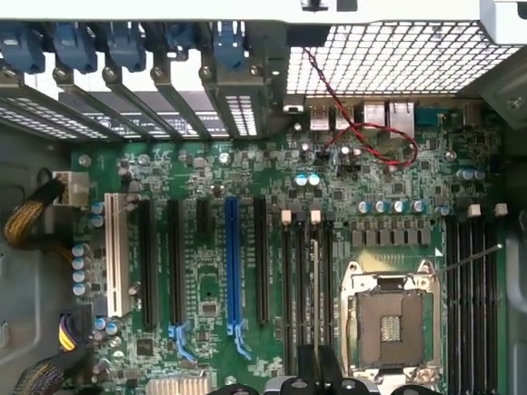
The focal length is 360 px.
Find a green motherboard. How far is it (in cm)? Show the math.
Location: (295, 206)
Edges: (88, 289), (484, 248)
Span in the image = sqrt((484 - 88)^2 + (289 - 248)^2) = 398 px
Actual span: about 29.7 cm
Depth = focal length * actual span / span in the image = 360 * 29.7 / 398 = 26.9 cm
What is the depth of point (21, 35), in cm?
13.2
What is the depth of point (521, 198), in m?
0.256
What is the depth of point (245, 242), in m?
0.265
